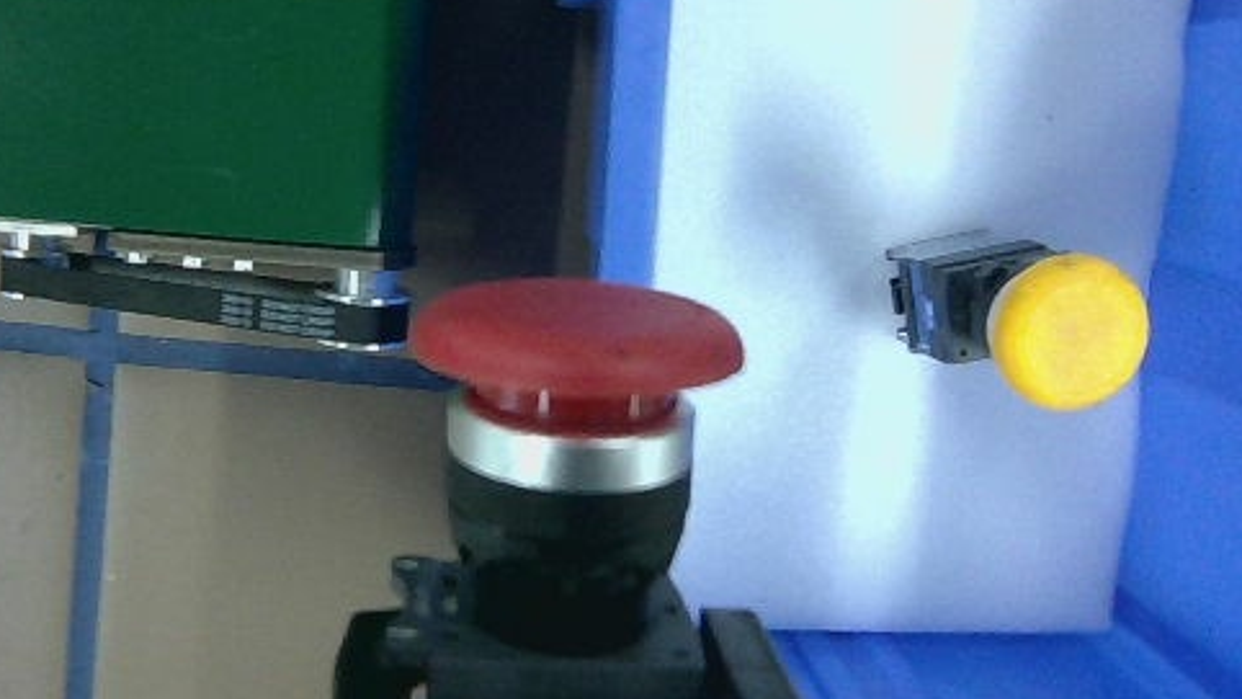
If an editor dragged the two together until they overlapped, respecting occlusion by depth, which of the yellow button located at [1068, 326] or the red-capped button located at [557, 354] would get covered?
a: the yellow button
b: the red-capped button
a

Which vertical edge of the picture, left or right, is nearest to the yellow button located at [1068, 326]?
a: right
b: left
a

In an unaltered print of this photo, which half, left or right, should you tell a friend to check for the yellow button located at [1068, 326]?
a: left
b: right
b

